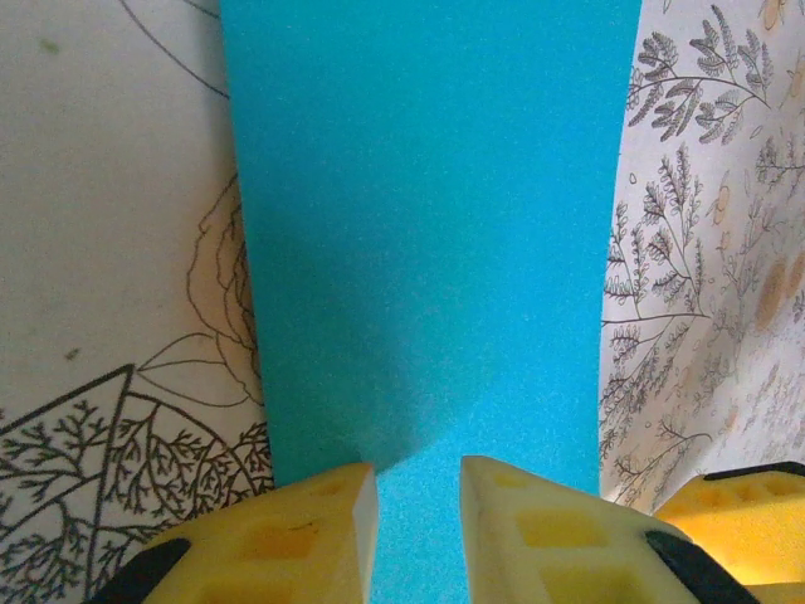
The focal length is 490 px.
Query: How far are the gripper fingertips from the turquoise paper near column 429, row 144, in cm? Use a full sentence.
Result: The distance separating the turquoise paper near column 429, row 144 from the fingertips is 6.2 cm.
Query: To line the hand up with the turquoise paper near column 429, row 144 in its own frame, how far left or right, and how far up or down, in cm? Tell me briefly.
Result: You'd move 0.2 cm right and 6.0 cm up.
